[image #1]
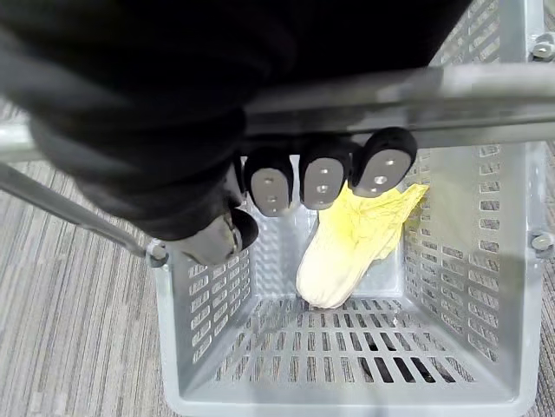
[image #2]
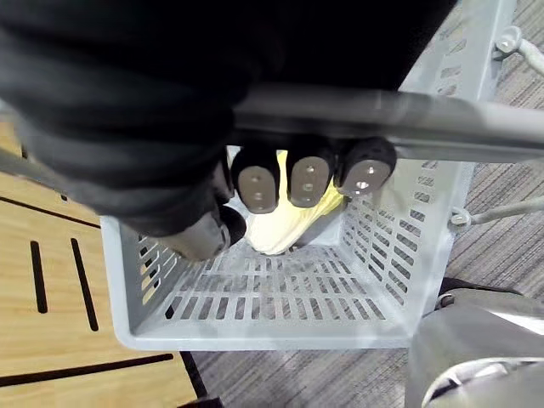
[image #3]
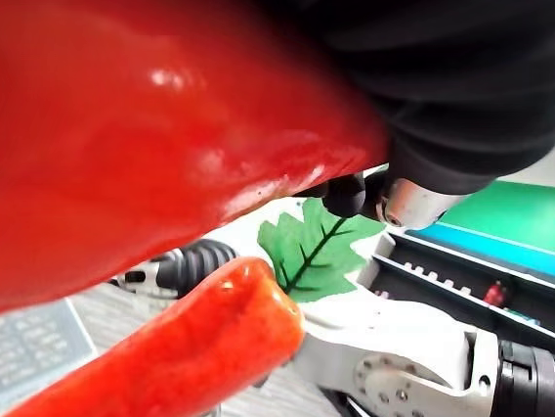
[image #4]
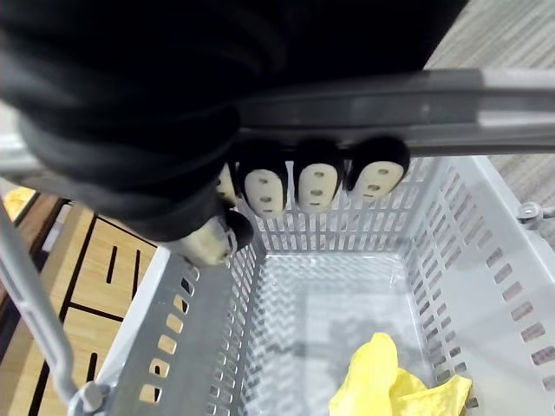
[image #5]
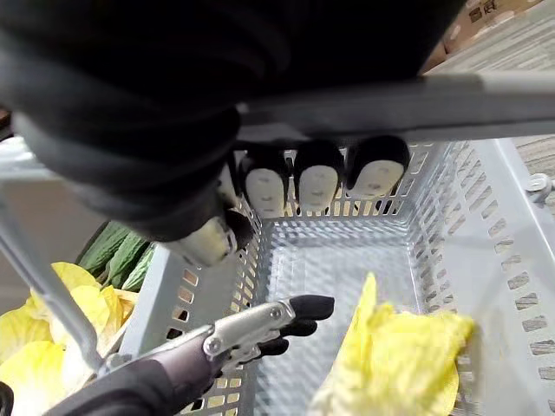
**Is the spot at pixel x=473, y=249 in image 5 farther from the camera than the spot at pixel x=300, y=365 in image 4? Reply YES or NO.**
NO

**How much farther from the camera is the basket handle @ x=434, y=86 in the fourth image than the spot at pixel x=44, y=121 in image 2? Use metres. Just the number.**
0.026

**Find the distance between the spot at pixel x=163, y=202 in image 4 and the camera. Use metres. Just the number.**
0.062

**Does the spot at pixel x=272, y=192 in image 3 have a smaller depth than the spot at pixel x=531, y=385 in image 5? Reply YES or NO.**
YES

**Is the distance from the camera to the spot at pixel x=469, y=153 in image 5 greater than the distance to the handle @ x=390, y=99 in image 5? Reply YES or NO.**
YES

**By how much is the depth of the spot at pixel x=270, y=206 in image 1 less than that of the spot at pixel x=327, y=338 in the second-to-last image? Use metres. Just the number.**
0.228

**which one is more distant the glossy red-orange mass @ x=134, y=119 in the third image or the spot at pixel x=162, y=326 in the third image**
spot at pixel x=162, y=326 in the third image

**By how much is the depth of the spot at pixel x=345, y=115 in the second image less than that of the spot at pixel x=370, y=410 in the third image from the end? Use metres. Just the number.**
0.086

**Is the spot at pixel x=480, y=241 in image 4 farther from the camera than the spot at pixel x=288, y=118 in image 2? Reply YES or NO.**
YES

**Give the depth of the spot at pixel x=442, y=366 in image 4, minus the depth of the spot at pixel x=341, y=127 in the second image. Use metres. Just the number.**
0.195

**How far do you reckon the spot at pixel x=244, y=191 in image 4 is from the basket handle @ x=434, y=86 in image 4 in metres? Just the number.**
0.063

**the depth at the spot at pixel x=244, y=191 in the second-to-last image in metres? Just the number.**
0.093

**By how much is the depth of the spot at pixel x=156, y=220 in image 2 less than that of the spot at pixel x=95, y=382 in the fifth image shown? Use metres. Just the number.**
0.052

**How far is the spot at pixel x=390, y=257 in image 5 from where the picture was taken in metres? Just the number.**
0.348

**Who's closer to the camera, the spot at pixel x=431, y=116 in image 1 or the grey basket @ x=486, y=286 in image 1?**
spot at pixel x=431, y=116 in image 1

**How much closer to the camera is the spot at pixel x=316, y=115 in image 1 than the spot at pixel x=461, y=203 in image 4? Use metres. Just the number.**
0.163

